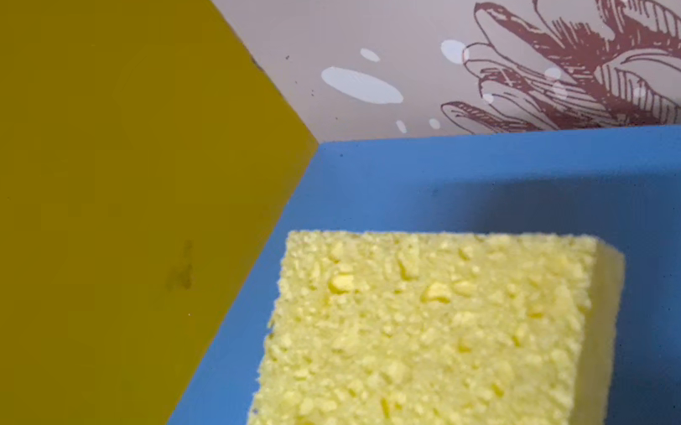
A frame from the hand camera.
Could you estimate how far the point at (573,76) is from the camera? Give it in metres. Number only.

0.358

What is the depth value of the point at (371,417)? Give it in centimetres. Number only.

9.9

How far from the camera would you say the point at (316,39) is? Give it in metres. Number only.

0.446

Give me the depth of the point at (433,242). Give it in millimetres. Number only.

106

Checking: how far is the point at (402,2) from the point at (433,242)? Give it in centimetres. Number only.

31.1

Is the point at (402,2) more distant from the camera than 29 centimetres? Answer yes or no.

Yes

